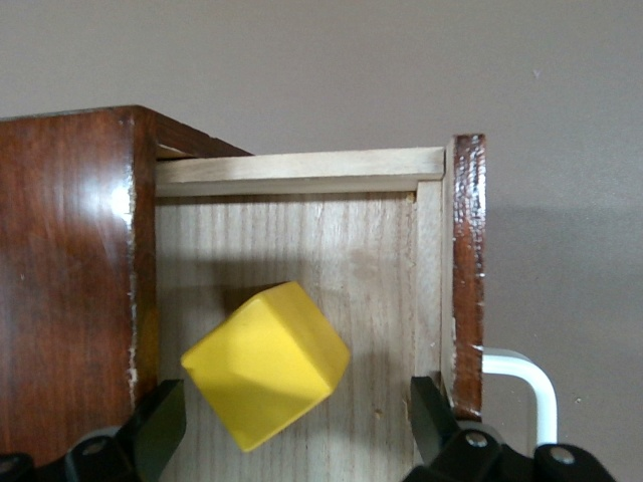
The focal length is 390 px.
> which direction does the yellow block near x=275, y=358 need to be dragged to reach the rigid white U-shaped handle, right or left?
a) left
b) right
b) right
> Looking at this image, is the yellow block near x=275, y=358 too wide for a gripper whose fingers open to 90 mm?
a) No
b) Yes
a) No
